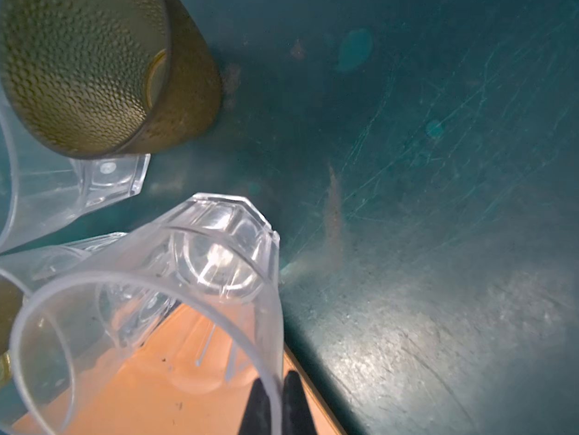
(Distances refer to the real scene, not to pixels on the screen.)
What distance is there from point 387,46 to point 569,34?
71 mm

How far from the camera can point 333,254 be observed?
17.9cm

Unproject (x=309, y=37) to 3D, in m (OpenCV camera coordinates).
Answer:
(0.010, -0.087, 0.161)

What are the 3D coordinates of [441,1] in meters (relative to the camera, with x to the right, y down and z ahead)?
(0.068, -0.091, 0.145)

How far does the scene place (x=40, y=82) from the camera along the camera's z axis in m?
0.118

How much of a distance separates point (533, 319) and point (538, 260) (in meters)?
0.028

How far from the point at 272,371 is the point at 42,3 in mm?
146

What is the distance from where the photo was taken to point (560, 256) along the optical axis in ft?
0.503

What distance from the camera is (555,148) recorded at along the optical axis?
0.146m

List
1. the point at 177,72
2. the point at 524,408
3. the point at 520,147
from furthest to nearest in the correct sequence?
1. the point at 524,408
2. the point at 520,147
3. the point at 177,72

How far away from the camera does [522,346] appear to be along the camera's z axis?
0.540 ft

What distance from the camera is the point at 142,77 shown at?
0.556 ft

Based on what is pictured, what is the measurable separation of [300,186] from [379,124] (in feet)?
0.165

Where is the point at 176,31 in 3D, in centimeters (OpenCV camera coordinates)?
(-3.8, -5.8, 10.0)

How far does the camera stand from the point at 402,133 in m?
0.159

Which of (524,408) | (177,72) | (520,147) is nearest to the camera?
(177,72)

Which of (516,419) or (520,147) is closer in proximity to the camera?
(520,147)

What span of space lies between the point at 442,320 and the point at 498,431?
6.3 cm

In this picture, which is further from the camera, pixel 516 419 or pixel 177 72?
pixel 516 419

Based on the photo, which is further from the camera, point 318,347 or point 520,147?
point 318,347

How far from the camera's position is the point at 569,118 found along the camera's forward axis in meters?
0.143

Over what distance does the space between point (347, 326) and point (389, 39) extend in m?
0.143

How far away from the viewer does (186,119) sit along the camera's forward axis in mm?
128
